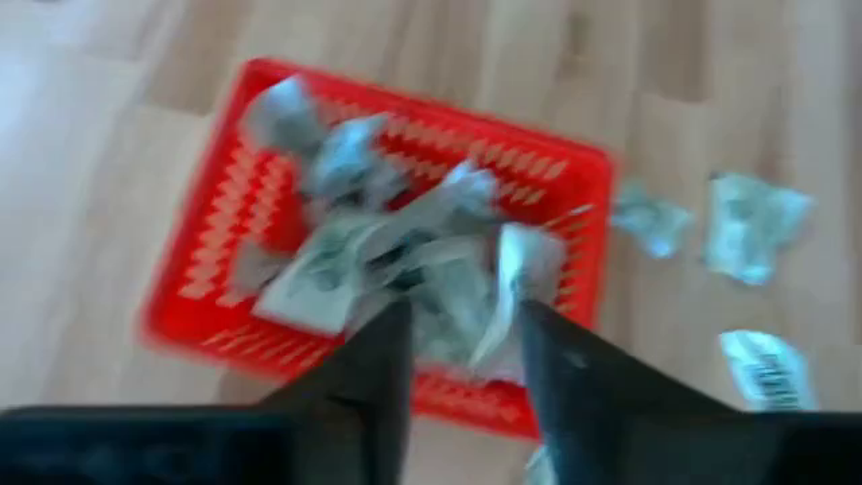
Prompt: Please find the distance between the red basket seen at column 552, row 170 and the gripper's fingertips.
Options: 32.2cm | 57.5cm | 18.1cm | 10.1cm
Response: 10.1cm

